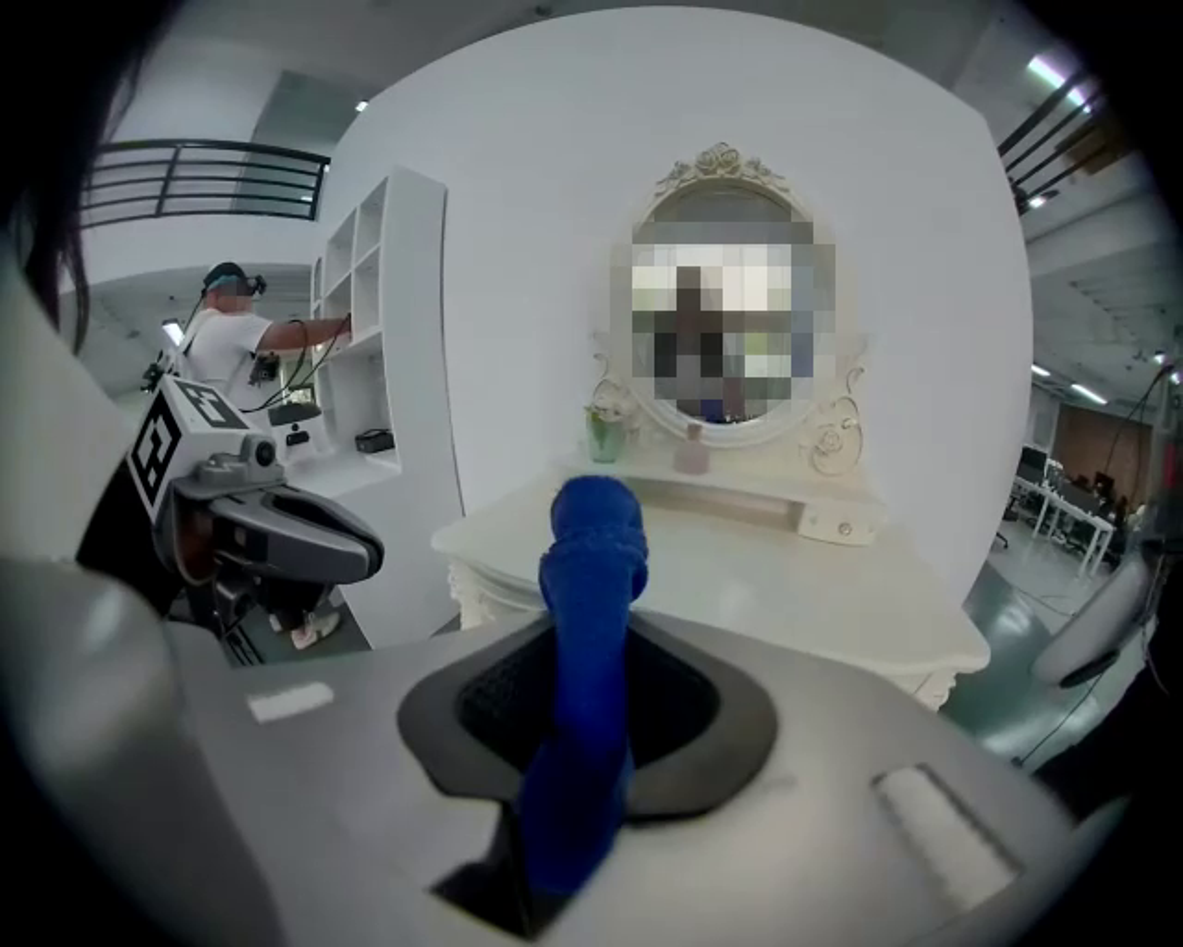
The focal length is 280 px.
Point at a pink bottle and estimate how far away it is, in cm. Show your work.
Pixel: (692, 459)
Opposite edges: (691, 424), (691, 474)
Size in the image = 474 - 424 = 50 px
Real size ~ 10.8 cm
Depth = focal length * real size / size in the image = 280 * 10.8 / 50 = 60.5 cm
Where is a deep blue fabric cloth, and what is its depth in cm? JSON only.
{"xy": [594, 570], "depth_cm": 8.6}
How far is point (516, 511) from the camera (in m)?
0.633
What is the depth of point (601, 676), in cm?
7.3
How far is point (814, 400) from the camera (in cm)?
49.2
